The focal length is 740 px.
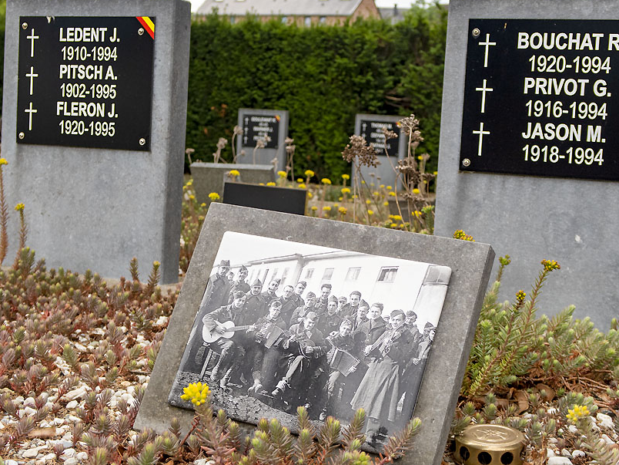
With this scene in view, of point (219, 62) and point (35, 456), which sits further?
point (219, 62)

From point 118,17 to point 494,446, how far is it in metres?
3.99

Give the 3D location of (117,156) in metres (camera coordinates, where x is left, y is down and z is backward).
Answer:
(1.33, -0.53, -5.19)

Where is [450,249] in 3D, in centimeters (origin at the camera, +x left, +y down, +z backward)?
(-42, 5, -220)

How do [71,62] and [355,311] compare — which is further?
[71,62]

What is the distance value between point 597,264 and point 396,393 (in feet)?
8.42

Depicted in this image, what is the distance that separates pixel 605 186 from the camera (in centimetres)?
417

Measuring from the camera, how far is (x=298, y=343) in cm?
221

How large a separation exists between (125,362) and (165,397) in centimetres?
77

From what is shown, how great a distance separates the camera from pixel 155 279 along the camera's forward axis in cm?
421

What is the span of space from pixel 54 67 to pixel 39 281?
1.79 meters

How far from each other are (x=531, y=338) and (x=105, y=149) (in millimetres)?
3372

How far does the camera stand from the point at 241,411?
2.20m

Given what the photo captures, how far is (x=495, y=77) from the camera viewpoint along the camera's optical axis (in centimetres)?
434

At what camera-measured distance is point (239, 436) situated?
7.05 feet

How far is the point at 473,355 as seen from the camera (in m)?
2.87

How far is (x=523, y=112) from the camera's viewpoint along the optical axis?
4302 millimetres

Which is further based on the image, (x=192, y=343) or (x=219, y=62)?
(x=219, y=62)

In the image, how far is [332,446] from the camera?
2.05 m

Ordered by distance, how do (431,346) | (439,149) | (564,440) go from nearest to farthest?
(431,346) < (564,440) < (439,149)

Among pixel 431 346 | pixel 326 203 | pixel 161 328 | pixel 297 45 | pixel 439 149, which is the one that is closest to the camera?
pixel 431 346

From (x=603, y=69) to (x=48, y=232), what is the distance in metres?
3.85

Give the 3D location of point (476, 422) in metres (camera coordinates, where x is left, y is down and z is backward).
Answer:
(-0.57, 0.65, -2.53)
